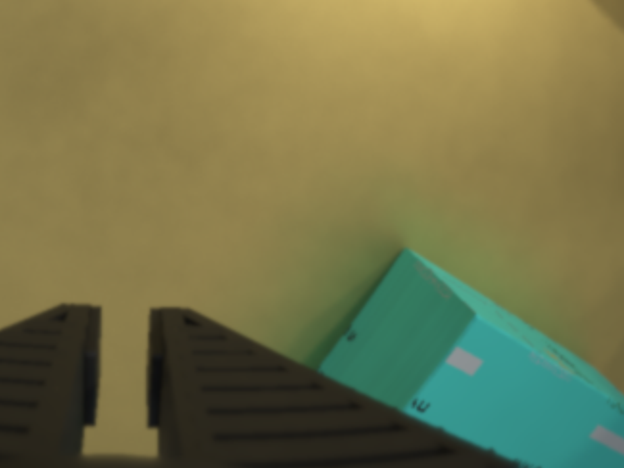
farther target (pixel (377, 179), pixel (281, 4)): pixel (377, 179)
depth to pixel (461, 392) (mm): 185
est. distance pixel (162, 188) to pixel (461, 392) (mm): 116
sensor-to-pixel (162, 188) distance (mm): 192
